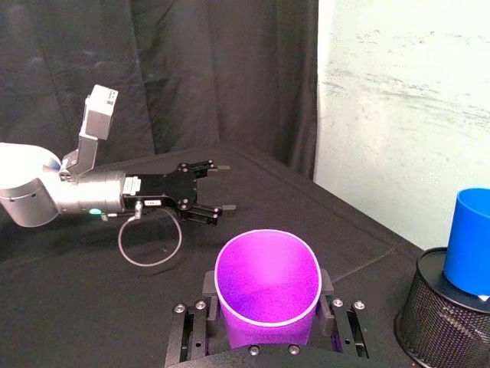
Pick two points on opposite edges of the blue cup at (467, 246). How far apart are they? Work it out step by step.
Actual size ≈ 9.3 cm
Edges: (467, 188), (467, 292)
Size in pixels = 292 - 188 = 104 px
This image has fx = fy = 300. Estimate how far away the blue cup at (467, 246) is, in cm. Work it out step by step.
Distance = focal length × actual size / size in pixels = 300 × 9.3 / 104 = 26.8 cm
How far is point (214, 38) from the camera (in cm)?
77.8
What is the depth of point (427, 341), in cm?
29.3
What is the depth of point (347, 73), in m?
0.870
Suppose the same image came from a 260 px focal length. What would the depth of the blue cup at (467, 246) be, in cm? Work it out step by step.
Distance = focal length × actual size / size in pixels = 260 × 9.3 / 104 = 23.2 cm
